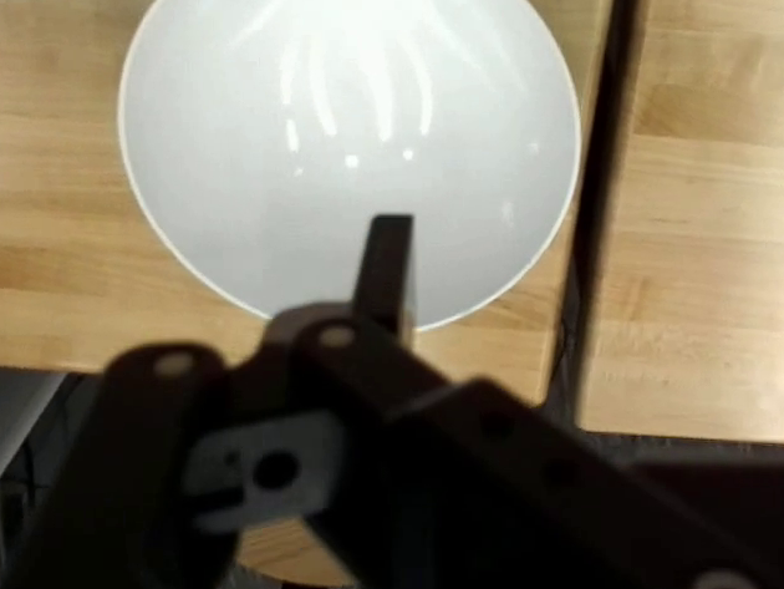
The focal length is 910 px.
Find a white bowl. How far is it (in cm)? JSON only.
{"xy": [349, 86], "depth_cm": 39.8}
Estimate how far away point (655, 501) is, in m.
0.079
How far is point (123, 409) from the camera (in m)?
0.099
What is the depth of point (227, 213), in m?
0.385
